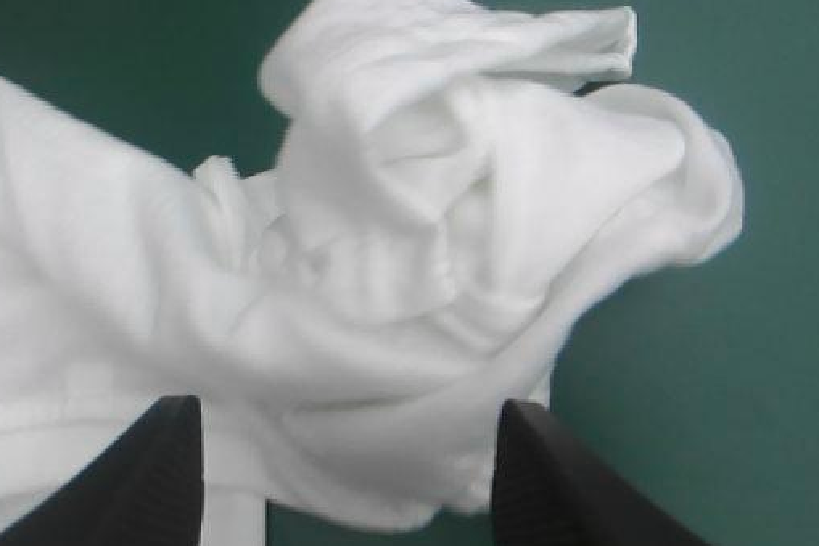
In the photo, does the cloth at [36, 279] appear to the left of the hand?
yes

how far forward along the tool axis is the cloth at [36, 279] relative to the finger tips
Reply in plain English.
The along-axis distance from the fingertips to the cloth at [36, 279] works out to 12.1 cm.

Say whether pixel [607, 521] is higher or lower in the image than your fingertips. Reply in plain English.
In the image, pixel [607, 521] appears lower than the fingertips.

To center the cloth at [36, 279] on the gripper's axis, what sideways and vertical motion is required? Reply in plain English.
The in-plane displacement from the gripper axis to the cloth at [36, 279] amounts to 9.4 cm to the left and 2.2 cm down.

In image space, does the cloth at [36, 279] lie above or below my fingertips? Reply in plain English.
The cloth at [36, 279] appears above the fingertips in the shot.

